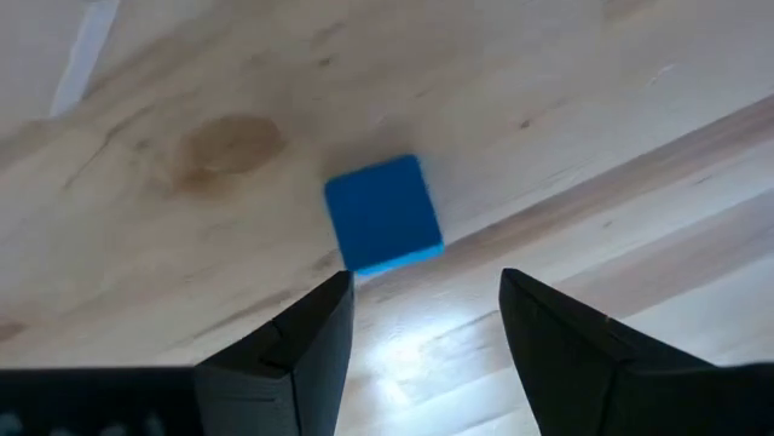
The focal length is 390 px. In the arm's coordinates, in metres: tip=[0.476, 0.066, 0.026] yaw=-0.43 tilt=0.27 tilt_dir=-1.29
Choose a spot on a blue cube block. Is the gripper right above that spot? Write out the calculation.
Blue cube block: pixel (380, 206)
Going straight down, the gripper lands at: (423, 264)
Offset right in the image ~ -0.012 m
Offset up in the image ~ 0.016 m
Image right, in the arm's axes = (cos(yaw), sin(yaw)) = (cos(-0.43), sin(-0.43)) = (0.909, -0.417)
Image up, in the arm's axes = (-sin(yaw), cos(yaw)) = (0.417, 0.909)
Move = offset right * image right + offset up * image up = -0.012 * (0.909, -0.417) + 0.016 * (0.417, 0.909) = (-0.004, 0.020) m
Goal = tip + move = (0.476, 0.066) + (-0.004, 0.020) = (0.472, 0.086) m
Length of the move = sqrt((-0.004)**2 + 0.020**2) = 0.02040 m
Lined up (within 0.02 m)? 0.02040 >= 0.02, so no
